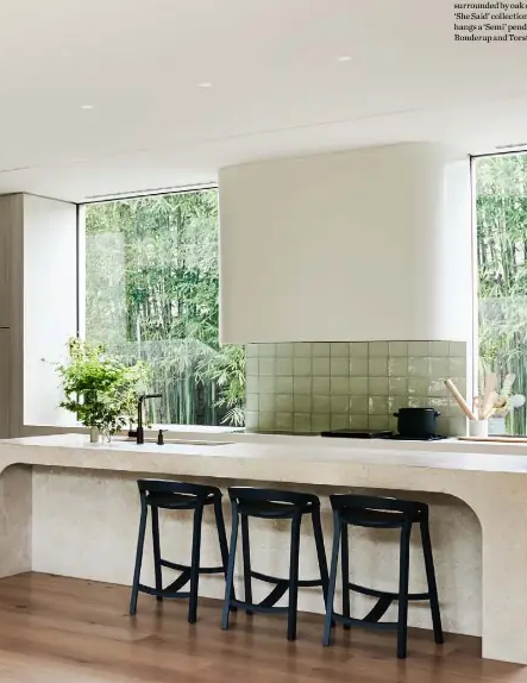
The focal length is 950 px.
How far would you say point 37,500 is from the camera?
585 centimetres

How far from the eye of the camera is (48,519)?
19.0 ft

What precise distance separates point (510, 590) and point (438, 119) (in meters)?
2.85

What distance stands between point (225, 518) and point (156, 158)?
2.81m

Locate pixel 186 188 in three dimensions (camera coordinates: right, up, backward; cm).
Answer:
(-63, 124, -782)

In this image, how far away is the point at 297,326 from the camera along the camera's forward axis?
21.3 ft

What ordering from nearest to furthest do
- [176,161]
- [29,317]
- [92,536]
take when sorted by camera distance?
[92,536] < [176,161] < [29,317]

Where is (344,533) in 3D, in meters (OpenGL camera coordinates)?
(0.36, -0.87, -4.28)

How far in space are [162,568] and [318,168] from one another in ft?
9.46

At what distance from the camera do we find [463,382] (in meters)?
6.46

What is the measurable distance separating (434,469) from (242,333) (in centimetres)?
293

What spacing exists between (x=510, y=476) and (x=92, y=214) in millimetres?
5593

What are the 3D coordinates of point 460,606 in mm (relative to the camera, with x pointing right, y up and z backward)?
(911, -1222, -4359)

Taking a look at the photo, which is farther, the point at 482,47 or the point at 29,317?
the point at 29,317

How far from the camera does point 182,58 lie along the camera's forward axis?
14.6 feet

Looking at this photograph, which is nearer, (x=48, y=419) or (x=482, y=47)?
(x=482, y=47)

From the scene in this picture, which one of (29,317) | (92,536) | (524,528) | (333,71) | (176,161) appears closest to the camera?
(524,528)

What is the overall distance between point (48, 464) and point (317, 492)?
1632mm

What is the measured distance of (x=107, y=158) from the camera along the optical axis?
672 centimetres

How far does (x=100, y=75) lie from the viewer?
473cm

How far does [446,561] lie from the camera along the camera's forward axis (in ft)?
14.4

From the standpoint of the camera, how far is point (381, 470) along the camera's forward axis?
417 cm

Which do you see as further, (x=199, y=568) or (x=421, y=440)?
(x=421, y=440)
